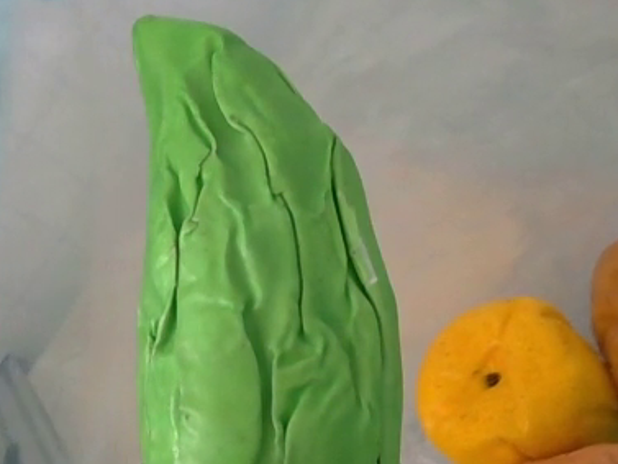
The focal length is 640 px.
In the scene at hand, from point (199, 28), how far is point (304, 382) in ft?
0.155

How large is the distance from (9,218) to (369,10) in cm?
40.1

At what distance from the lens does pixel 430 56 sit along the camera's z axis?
48.9 centimetres

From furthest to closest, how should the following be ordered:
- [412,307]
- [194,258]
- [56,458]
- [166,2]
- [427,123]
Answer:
[166,2] > [56,458] > [427,123] > [412,307] > [194,258]

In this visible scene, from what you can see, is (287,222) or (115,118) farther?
(115,118)

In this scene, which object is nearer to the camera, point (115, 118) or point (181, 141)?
point (181, 141)

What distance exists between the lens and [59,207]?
2.149 feet

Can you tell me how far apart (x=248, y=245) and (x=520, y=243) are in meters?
0.312

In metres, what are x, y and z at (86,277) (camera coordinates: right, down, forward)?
(-0.247, 0.051, 0.692)

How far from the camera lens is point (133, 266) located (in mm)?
599

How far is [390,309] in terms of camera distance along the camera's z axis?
0.075 metres

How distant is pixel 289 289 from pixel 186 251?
12 mm

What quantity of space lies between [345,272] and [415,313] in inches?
12.25

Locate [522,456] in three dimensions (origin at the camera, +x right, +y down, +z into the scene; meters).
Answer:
(0.079, 0.083, 0.241)

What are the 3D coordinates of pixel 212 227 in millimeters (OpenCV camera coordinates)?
(-11, -1, 71)

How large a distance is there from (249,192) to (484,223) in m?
0.325

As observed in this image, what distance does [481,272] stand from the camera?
363 mm

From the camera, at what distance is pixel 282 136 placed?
0.252 ft

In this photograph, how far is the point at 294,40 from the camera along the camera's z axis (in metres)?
0.631

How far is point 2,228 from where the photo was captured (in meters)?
0.624

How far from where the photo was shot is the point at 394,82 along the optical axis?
499mm

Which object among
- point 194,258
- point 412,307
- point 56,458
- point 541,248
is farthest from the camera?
point 56,458

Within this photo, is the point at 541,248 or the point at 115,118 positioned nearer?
the point at 541,248
